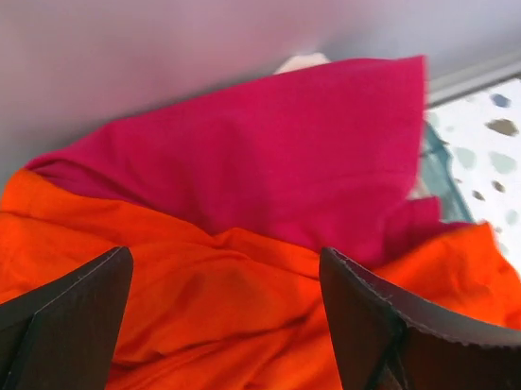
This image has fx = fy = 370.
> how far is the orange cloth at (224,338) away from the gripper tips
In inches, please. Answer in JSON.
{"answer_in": 3.4}
